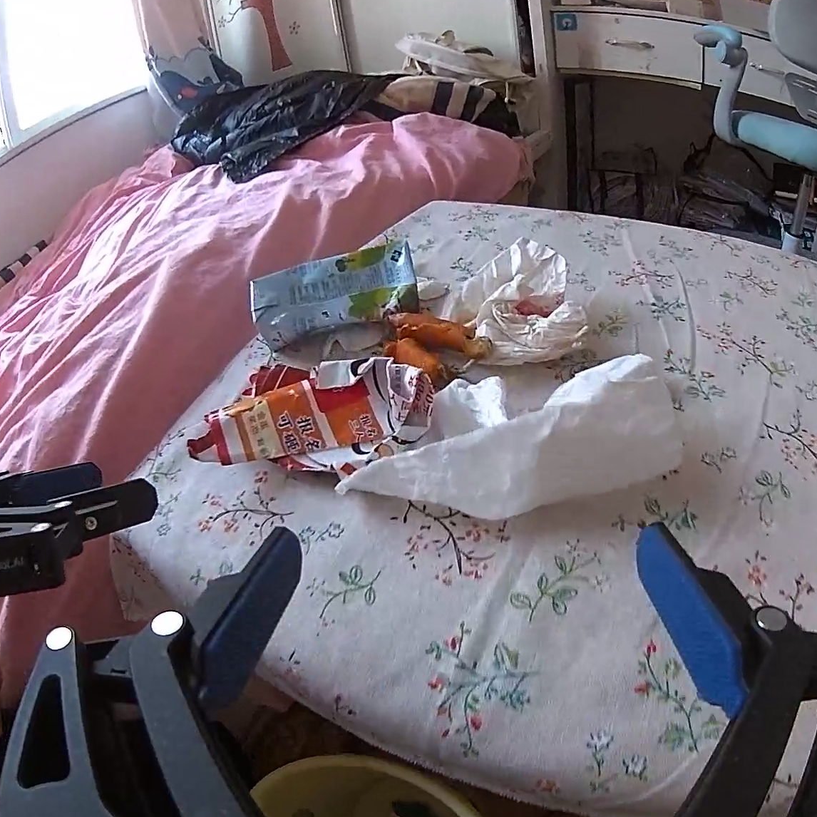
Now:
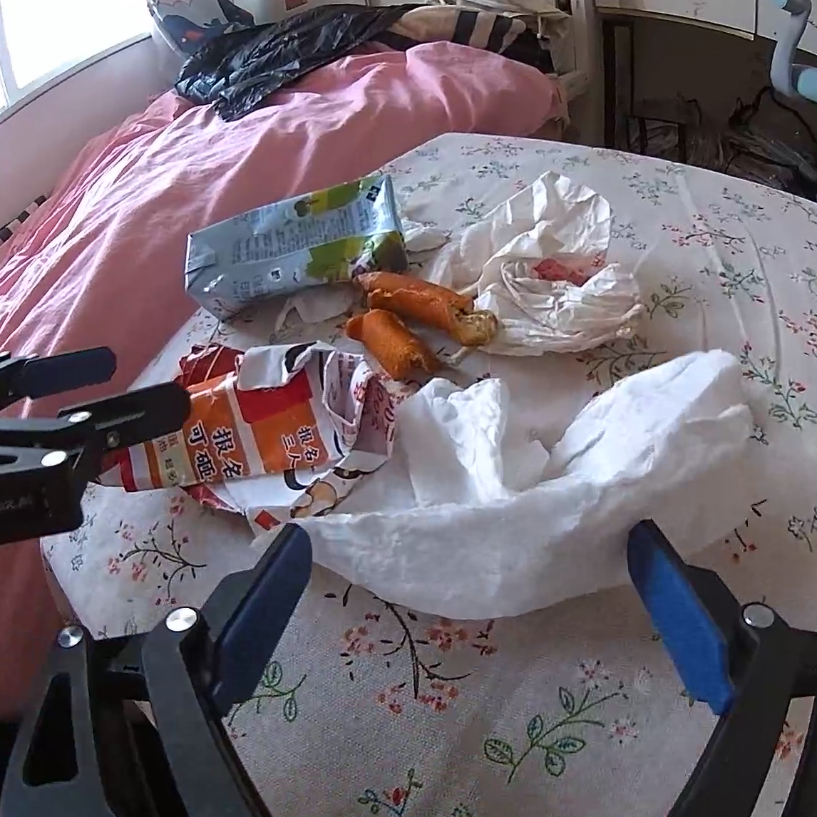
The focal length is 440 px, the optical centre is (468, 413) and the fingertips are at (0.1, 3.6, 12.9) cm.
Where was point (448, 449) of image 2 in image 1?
[470, 417]
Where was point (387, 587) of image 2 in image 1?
[440, 494]
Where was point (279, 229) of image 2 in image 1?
[324, 281]
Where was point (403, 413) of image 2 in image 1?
[437, 399]
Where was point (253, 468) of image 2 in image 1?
[328, 443]
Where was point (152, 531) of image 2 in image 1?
[240, 497]
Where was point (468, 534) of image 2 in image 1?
[491, 445]
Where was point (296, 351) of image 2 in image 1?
[358, 362]
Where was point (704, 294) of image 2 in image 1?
[638, 319]
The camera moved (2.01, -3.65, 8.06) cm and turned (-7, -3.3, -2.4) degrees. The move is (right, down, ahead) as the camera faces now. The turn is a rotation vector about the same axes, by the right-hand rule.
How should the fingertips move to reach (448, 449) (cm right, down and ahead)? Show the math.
Match in image 1: (470, 417)
Lens distortion: small
With the camera's turn undone = (470, 417) rotated by (7, 3.3, 2.4) degrees = (496, 364)
Parallax in y = 364 - 449 = -85 px
Pixels from centre = 364 - 413 = -49 px
Depth = (focal length × move down - pixels from centre × move ahead) / parallax = (440 × (-3.65) - (-49) × 8.06) / (-85) = (-1606 - (-394.94)) / (-85) = -1211.06 / (-85) = 14.2 cm
Right of the camera = (x - centre x) × depth / focal length = (448 - 468) × 14.2 / 440 = -0.6 cm
Down from the camera = (y - centre y) × depth / focal length = (449 - 413) × 14.2 / 440 = 1.2 cm
Offset = (right, down, depth) - fingertips = (-0.6, 1.2, 14.2) - (0.1, 3.6, 12.9) = (-0.7, -2.4, 1.3) cm
Is that point where the fingertips would close? no
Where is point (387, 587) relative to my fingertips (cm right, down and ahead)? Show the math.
Match in image 1: (440, 494)
Lens distortion: too large to triangulate
Estimated depth ≈ 11.2 cm
Right of the camera ≈ -2.2 cm
Down from the camera ≈ 4.8 cm
Offset = (right, down, depth) - fingertips = (-2.2, 4.8, 11.2) - (0.1, 3.6, 12.9) = (-2.3, 1.2, -1.7) cm
Is that point where the fingertips would close? maybe
